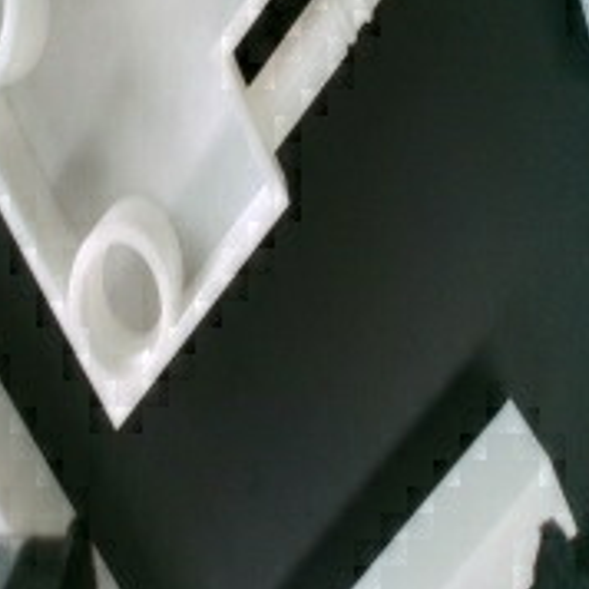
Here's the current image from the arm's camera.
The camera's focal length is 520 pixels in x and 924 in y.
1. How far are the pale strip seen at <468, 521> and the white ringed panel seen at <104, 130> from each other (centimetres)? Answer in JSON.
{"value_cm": 15.4}
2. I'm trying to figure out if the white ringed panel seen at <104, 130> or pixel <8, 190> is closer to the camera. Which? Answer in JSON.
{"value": "pixel <8, 190>"}
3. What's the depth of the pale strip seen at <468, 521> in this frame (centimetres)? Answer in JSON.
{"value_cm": 19.6}
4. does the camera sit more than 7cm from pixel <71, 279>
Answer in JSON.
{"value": true}
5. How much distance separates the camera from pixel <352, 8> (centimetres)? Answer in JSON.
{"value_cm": 16.4}
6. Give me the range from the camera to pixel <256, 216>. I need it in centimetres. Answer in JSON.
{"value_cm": 17.0}
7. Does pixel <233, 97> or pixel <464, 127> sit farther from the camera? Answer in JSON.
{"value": "pixel <464, 127>"}
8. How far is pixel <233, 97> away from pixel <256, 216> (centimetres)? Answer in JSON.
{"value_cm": 2.4}
